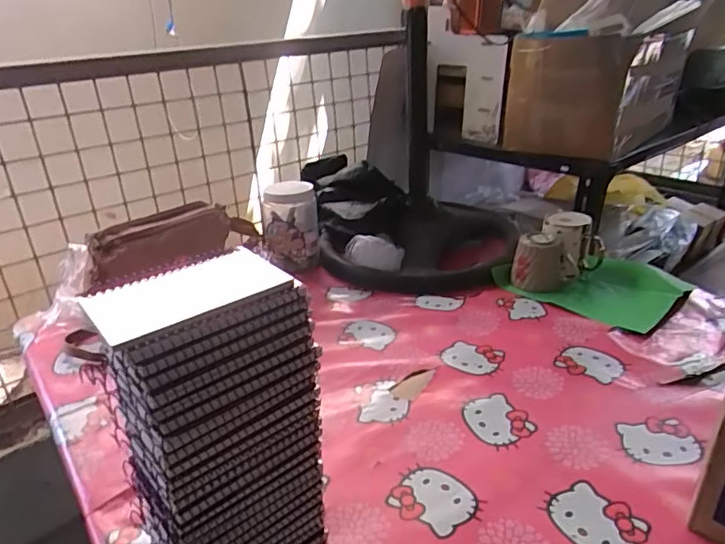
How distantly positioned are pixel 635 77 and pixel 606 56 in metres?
0.073

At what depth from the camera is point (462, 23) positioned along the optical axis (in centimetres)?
109.2

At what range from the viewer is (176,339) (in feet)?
1.107

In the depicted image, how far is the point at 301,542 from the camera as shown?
47.1cm

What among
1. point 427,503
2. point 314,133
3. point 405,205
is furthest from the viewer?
point 314,133

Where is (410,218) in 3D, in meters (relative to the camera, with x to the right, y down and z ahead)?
(0.091, -0.102, 1.021)

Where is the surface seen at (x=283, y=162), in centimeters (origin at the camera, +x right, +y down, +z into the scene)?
(-17.5, -24.3, 118.2)

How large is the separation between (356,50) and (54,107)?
0.628m

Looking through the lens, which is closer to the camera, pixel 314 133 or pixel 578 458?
pixel 578 458

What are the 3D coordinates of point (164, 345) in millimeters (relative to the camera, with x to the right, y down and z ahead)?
(-125, 46, 332)

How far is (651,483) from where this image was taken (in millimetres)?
534

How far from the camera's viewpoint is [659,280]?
0.873 metres

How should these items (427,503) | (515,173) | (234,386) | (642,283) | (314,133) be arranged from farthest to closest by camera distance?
(515,173) > (314,133) > (642,283) > (427,503) > (234,386)

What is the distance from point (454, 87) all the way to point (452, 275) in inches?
20.77

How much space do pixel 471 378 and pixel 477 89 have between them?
0.705 m

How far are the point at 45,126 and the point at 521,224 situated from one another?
932 millimetres

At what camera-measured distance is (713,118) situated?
4.284ft

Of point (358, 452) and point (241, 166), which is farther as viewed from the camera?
point (241, 166)

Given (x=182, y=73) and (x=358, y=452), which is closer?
(x=358, y=452)

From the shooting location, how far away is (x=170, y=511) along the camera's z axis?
36.8 cm

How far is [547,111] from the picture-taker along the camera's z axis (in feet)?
3.328

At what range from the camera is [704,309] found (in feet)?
2.686

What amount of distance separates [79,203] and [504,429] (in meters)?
0.776
